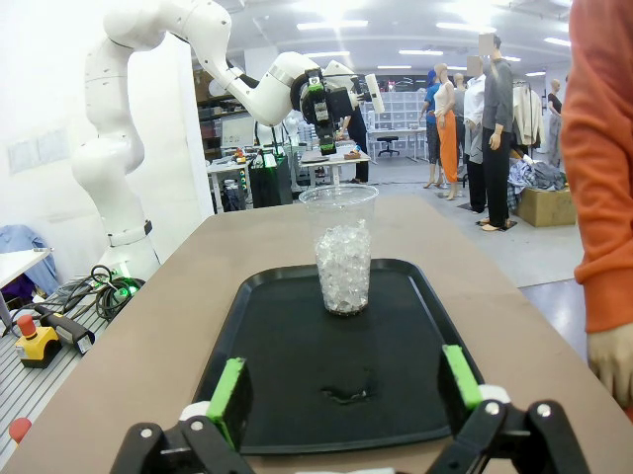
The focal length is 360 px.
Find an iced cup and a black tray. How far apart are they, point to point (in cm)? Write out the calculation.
Iced cup: at (339, 209), depth ≈ 38.0 cm
Black tray: at (313, 359), depth ≈ 34.9 cm
Offset across the image ≈ 15.5 cm
Depth offset = 38.0 − 34.9 = 3.1 cm
Distance = √(offset across the image² + depth offset²) = √(15.5² + 3.1²) = 15.8 cm
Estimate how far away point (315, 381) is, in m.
0.318
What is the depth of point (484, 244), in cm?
274.9
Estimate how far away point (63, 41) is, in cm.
150.8
